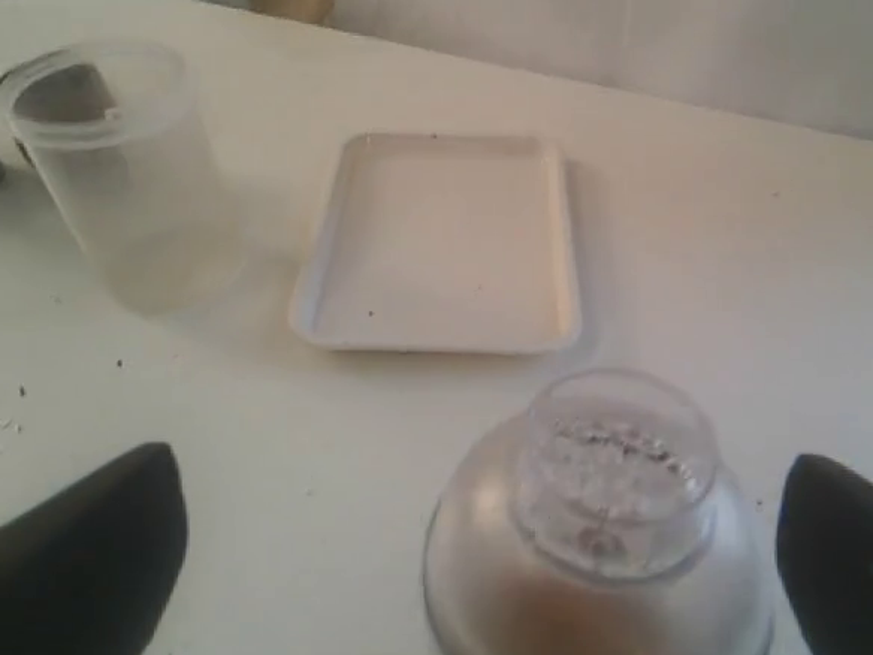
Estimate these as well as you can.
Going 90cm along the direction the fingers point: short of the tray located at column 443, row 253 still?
No.
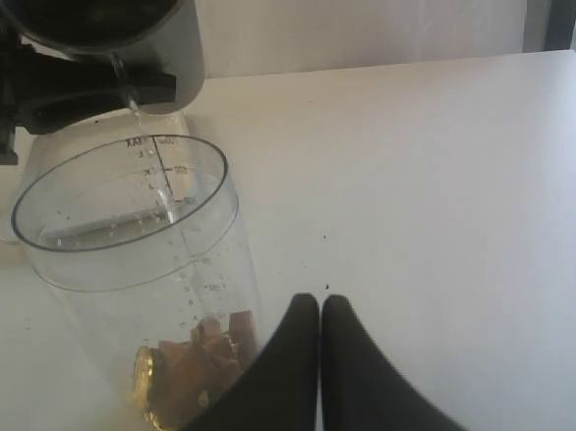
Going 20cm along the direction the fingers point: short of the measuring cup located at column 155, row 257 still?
No.
